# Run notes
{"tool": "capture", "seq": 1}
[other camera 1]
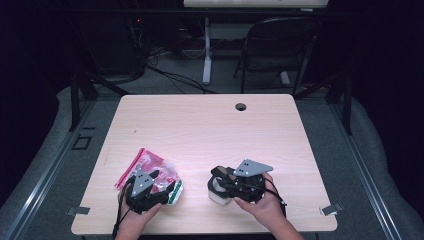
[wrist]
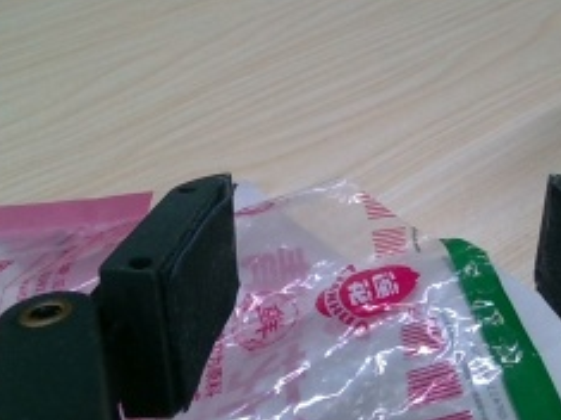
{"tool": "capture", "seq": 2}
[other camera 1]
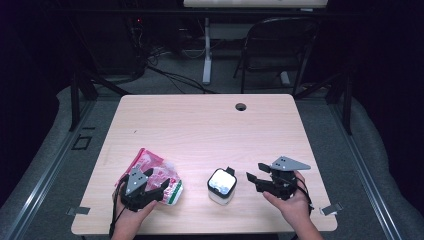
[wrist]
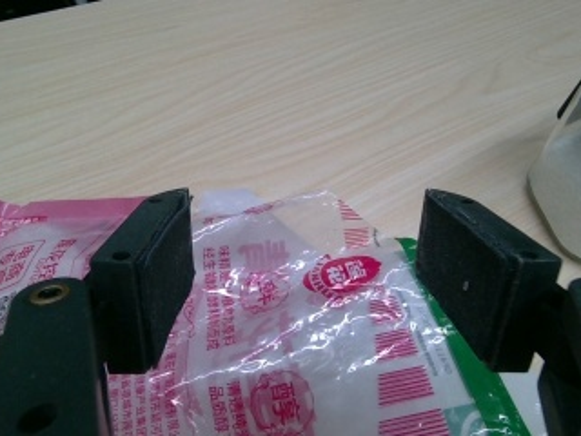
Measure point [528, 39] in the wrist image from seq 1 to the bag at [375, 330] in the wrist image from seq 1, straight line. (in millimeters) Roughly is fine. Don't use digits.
Two hundred thirty millimetres

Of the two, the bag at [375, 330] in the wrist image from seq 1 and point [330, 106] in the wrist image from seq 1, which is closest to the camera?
The bag at [375, 330] in the wrist image from seq 1

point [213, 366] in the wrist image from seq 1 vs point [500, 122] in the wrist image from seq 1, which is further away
Point [500, 122] in the wrist image from seq 1

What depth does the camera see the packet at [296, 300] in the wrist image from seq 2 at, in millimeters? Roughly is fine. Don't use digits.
One hundred forty-seven millimetres

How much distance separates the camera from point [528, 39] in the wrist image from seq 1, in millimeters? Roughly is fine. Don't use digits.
Two hundred eighty-four millimetres

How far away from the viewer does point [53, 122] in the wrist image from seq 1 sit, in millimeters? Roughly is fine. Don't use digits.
Two hundred eighty-one millimetres

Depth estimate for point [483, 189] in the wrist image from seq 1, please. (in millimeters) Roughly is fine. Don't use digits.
Two hundred fifteen millimetres

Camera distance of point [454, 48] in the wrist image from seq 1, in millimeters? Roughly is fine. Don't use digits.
Two hundred eighty-six millimetres

